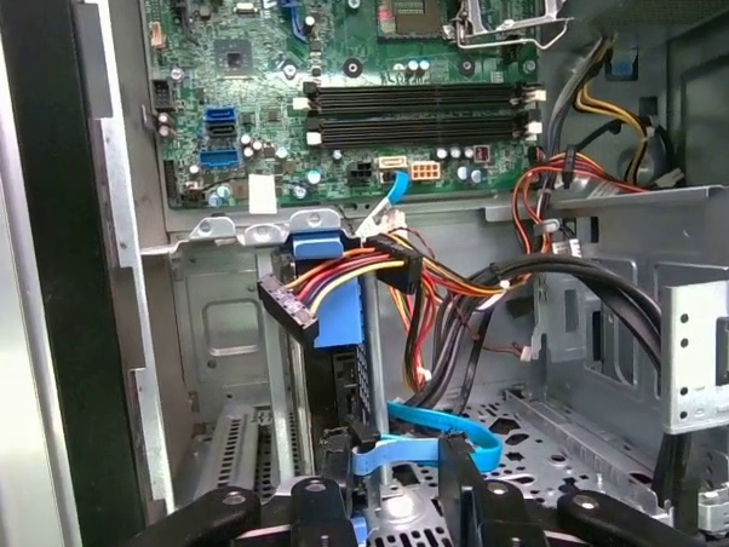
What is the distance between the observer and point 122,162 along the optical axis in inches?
5.73

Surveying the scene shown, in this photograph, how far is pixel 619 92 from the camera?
1.158 feet

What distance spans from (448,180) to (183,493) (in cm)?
24.2

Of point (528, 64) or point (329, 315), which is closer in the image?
point (329, 315)

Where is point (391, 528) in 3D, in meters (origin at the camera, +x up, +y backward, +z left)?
(-0.114, -0.211, -0.012)

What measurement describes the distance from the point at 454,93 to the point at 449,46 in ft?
0.10

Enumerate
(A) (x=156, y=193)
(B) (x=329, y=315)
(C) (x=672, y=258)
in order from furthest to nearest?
(A) (x=156, y=193)
(C) (x=672, y=258)
(B) (x=329, y=315)

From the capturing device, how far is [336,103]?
0.30 metres

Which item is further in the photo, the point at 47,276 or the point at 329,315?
the point at 329,315

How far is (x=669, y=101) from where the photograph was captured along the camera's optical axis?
0.36m

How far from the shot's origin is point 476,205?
0.34 metres

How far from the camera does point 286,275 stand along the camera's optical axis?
0.18 m

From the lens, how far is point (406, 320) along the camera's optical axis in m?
0.26

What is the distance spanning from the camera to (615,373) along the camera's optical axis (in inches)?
11.35

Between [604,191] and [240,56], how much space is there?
243 millimetres

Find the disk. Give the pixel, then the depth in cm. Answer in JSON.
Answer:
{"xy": [336, 349], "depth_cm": 17.7}

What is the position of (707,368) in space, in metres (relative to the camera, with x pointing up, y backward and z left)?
(-0.039, -0.197, -0.142)

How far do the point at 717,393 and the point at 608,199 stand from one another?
0.370ft
